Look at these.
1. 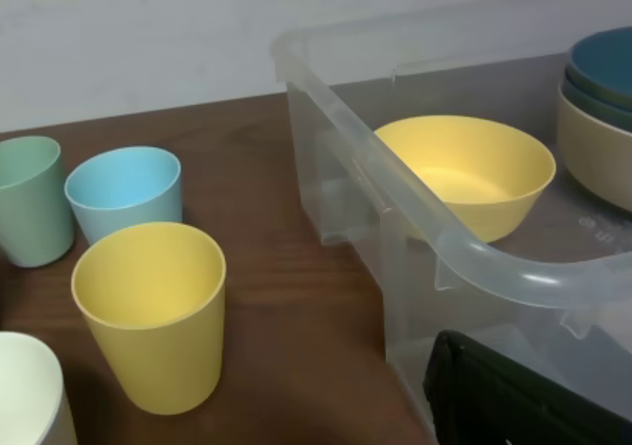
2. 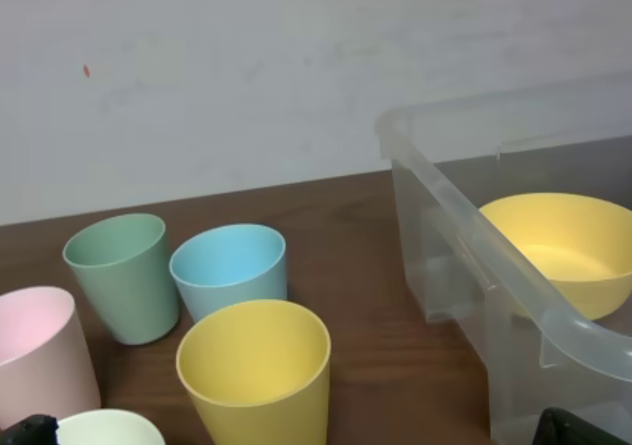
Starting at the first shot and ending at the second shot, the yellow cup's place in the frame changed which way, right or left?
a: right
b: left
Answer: a
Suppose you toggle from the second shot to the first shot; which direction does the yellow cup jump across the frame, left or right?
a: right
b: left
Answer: b
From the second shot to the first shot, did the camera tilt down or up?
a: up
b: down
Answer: b
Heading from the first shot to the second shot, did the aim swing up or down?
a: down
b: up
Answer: b
